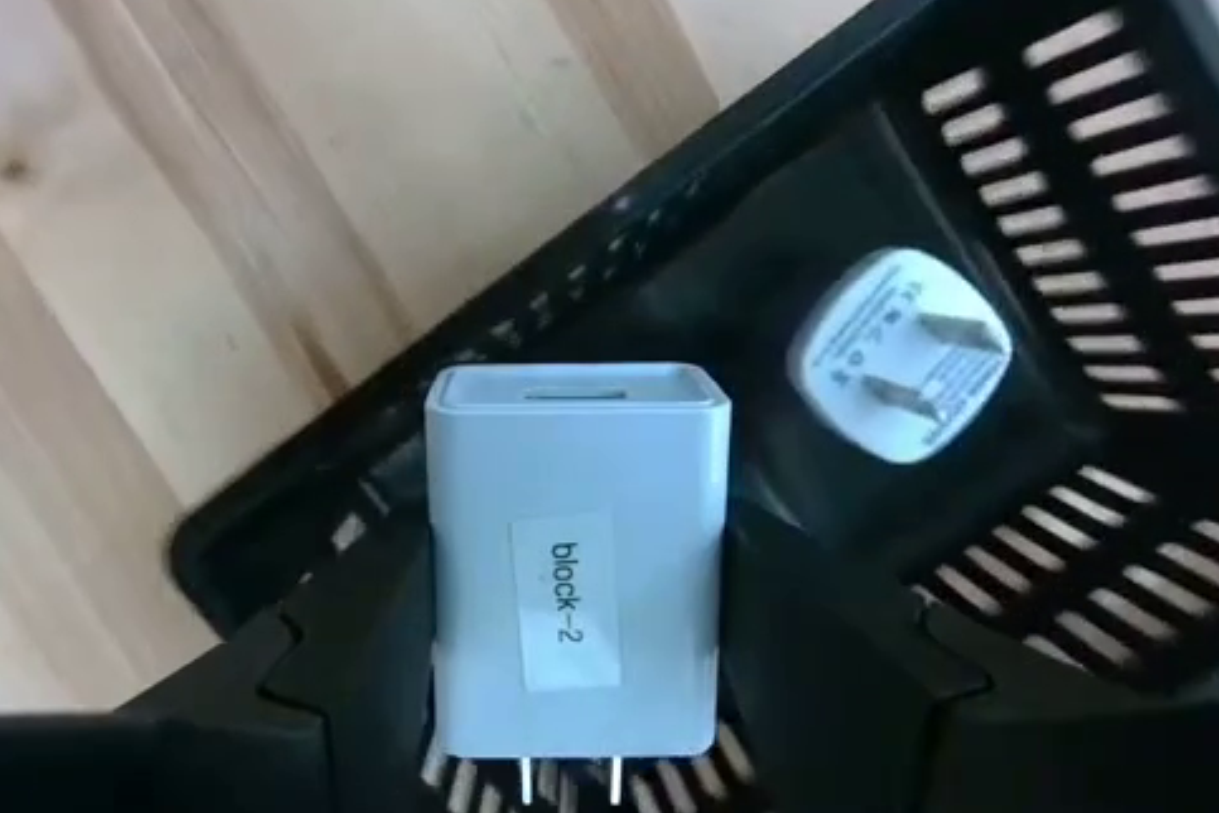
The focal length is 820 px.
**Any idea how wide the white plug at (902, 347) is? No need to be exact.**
The real-world width of the white plug at (902, 347) is close to 30 mm.

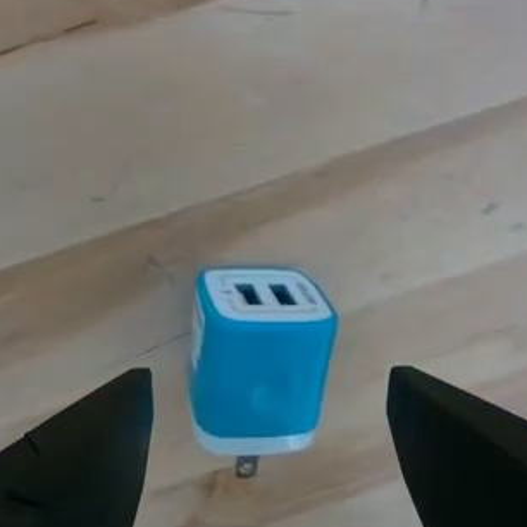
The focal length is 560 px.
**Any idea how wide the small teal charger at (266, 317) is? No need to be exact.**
The real-world width of the small teal charger at (266, 317) is close to 31 mm.

